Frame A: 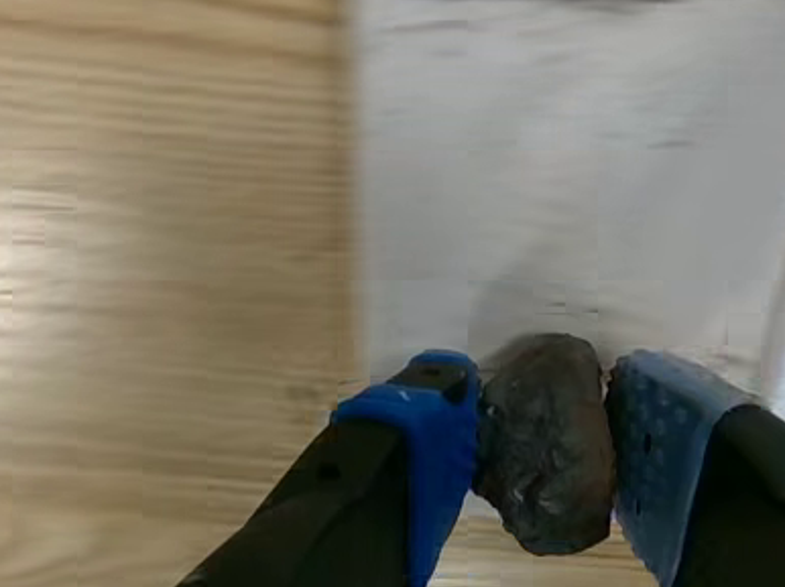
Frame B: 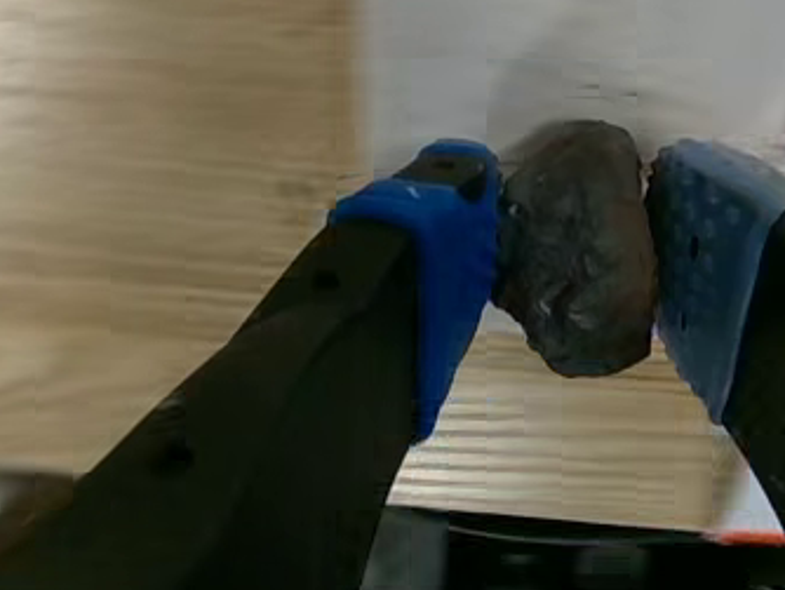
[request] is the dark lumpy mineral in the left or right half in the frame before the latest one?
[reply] right
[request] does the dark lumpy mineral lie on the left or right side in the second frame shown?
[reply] right
